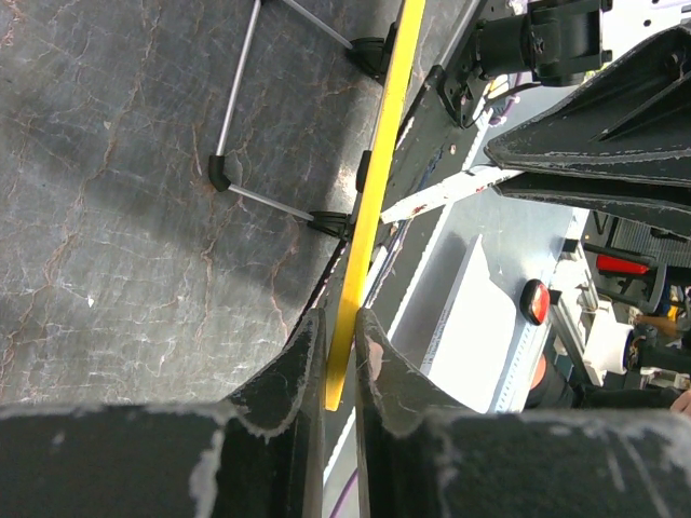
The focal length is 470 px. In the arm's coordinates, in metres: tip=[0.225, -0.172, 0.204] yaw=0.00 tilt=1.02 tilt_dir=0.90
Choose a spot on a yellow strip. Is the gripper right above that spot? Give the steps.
Yellow strip: at (414, 24)
Going straight down, the gripper lands at: (114, 258)
Offset right in the picture ≈ 0.024 m
Offset up in the picture ≈ 0.092 m
Picture right, in the arm's axes = (cos(yaw), sin(yaw)) = (cos(0.00), sin(0.00)) = (1.000, 0.000)
Picture up, in the arm's axes = (-sin(yaw), cos(yaw)) = (0.000, 1.000)
Move = offset right × picture right + offset up × picture up = 0.024 × (1.000, 0.000) + 0.092 × (0.000, 1.000) = (0.024, 0.092) m
Target = tip + move = (0.225, -0.172) + (0.024, 0.092) = (0.249, -0.080) m
Distance to move = √(0.024² + 0.092²) = 0.095 m
Lined up (within 0.02 m)? 0.095 ≥ 0.02, so no
